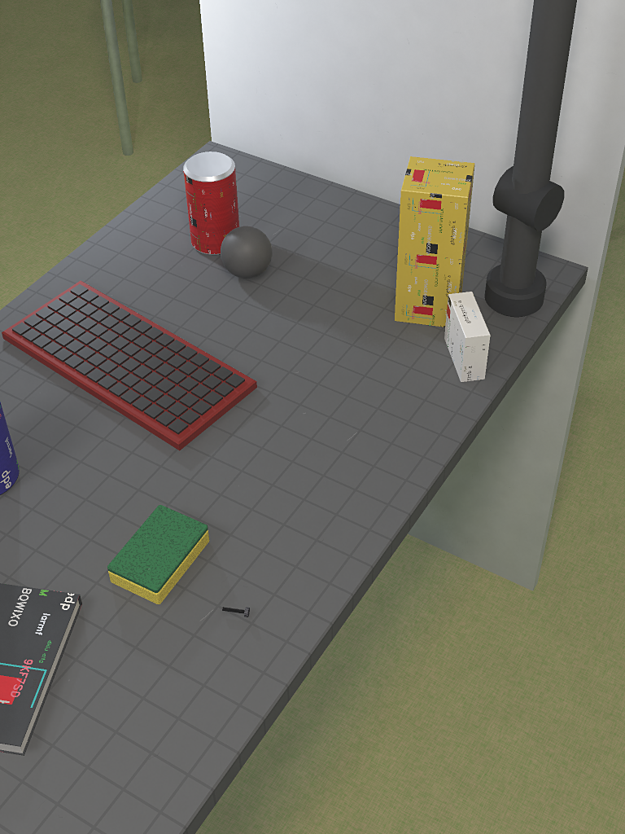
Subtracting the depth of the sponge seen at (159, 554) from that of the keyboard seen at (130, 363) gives 0.2 m.
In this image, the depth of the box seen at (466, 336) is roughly 1.3 m.
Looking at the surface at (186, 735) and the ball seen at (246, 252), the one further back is the ball seen at (246, 252).
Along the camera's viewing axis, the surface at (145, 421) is 1.3 m out.
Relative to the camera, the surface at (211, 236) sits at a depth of 1.5 m.
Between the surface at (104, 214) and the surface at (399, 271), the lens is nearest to the surface at (399, 271).
